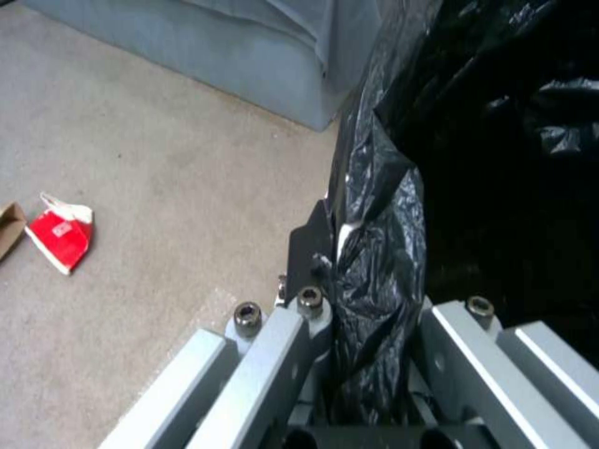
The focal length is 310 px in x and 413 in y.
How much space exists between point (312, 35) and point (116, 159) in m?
0.503

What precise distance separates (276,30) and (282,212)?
0.291 m

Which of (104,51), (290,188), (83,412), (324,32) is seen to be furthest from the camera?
(104,51)

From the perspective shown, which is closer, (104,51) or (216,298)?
(216,298)

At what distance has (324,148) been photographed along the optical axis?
0.714 meters

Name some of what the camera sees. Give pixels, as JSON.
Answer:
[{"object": "crinkled liner", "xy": [375, 262]}]

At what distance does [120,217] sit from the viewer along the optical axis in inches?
24.84

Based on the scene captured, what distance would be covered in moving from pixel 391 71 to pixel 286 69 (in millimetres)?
612

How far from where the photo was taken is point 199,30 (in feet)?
2.499

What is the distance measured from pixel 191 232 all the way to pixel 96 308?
187mm

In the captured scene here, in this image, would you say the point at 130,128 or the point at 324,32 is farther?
the point at 130,128

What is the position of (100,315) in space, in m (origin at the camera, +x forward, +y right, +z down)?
(0.518, -0.338, 0.110)

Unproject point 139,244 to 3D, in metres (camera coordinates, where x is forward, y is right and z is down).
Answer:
(0.593, -0.309, 0.023)

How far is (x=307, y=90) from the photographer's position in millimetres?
686

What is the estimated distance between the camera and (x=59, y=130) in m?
0.796

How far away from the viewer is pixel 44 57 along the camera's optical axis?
1.003 meters

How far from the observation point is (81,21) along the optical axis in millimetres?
1041

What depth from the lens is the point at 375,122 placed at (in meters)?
0.118
